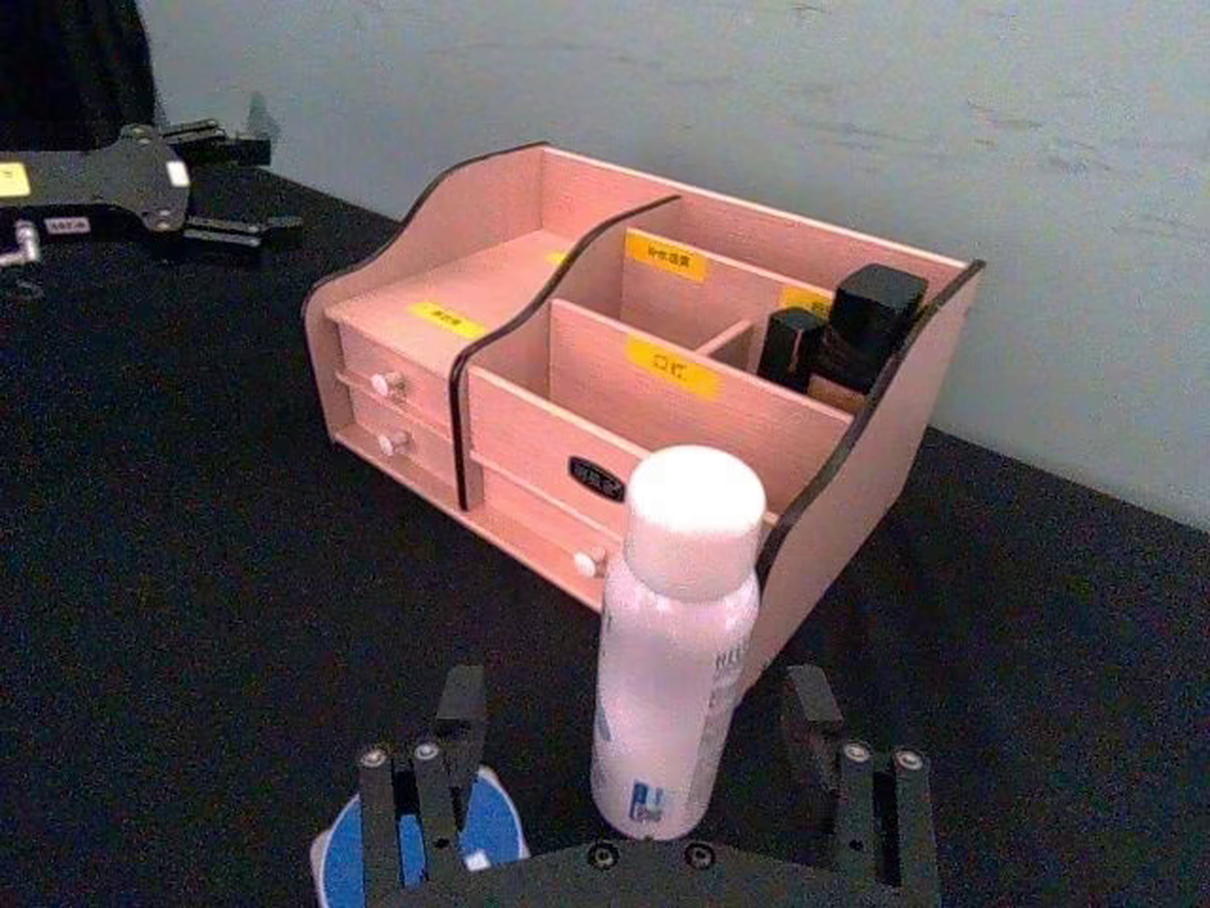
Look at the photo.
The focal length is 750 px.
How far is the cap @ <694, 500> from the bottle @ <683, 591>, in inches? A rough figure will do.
1 inch.
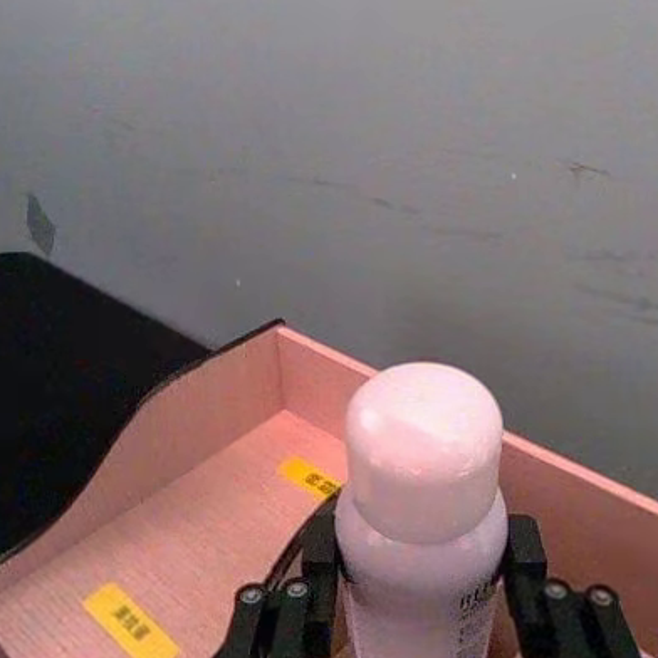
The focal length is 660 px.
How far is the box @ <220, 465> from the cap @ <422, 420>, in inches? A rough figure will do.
9 inches.
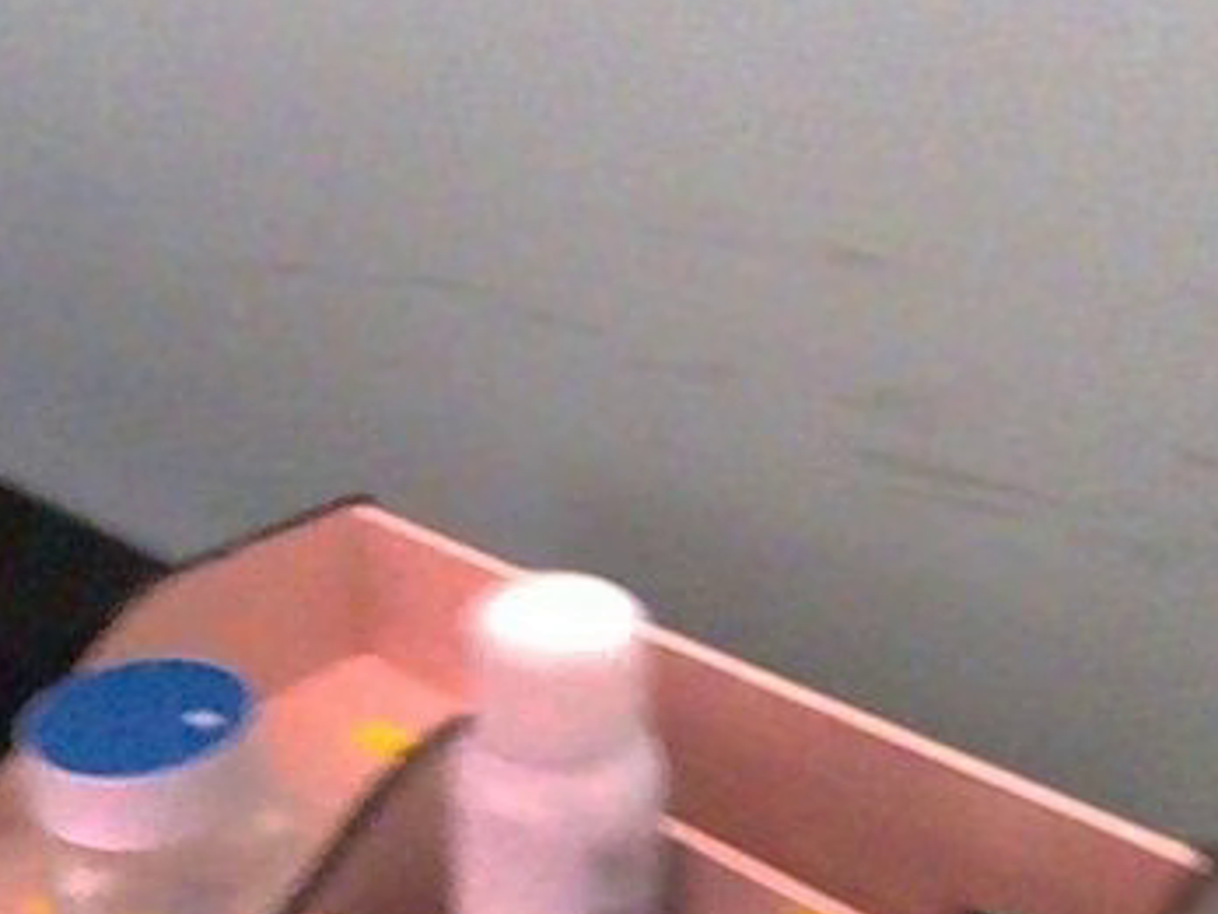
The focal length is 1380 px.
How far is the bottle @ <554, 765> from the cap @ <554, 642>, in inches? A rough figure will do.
1 inch.
